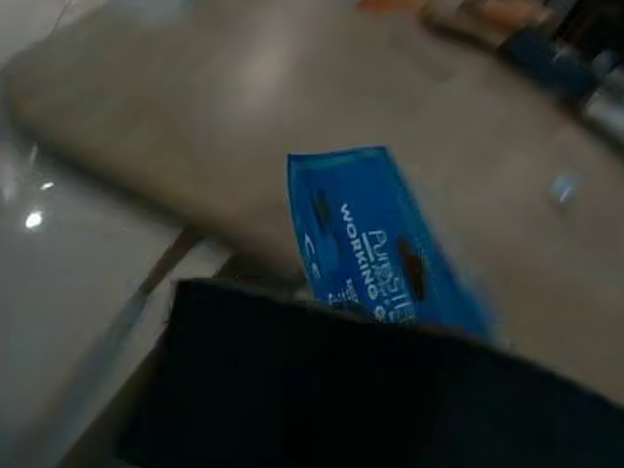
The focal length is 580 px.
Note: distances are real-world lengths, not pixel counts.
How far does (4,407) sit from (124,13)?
0.79 m

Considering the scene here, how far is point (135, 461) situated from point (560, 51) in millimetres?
671

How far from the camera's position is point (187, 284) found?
0.11 meters

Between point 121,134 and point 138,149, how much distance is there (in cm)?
1.1

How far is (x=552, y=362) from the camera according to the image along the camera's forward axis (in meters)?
0.26

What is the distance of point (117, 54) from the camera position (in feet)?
0.93

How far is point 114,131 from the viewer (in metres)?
0.24

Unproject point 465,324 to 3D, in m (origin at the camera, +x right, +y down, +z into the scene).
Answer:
(0.033, 0.020, 0.126)

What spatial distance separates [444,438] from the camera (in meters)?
0.08

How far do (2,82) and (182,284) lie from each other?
0.549ft

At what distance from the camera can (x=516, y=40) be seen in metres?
0.66

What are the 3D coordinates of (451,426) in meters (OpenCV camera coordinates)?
(0.020, 0.027, 0.081)

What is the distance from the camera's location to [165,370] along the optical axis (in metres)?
0.10

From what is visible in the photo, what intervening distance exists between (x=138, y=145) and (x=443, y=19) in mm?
532

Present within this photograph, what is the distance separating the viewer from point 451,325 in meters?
0.12

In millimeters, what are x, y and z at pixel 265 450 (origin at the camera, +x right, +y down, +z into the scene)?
(-7, 33, 85)

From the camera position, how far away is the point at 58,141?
215mm
